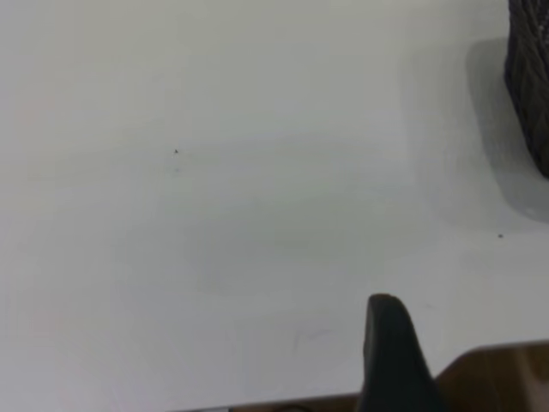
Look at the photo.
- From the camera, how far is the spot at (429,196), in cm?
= 47
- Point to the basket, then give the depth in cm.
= (532,78), 42cm
